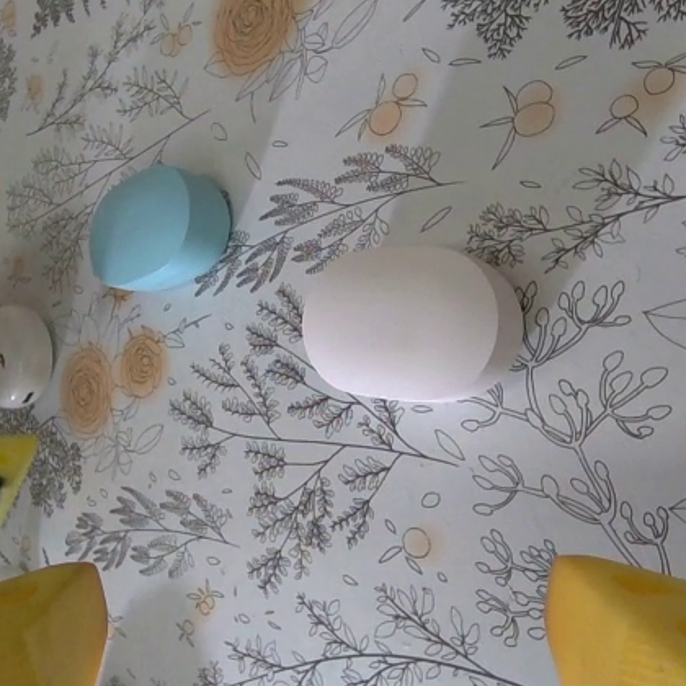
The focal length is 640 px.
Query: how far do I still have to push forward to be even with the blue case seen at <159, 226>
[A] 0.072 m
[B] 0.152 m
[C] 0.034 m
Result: [B]
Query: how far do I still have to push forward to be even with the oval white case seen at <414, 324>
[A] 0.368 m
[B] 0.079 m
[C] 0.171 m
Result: [B]
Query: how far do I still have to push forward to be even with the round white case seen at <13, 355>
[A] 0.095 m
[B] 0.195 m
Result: [B]
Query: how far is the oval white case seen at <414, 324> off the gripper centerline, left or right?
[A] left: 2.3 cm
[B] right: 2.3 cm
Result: [B]
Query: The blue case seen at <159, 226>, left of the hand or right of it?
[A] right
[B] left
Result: [B]
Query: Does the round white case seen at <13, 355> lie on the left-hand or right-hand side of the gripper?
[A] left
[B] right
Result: [A]
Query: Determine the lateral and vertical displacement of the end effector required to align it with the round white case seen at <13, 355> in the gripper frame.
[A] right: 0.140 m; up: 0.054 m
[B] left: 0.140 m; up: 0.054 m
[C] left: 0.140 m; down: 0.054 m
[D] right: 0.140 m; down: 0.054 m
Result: [C]
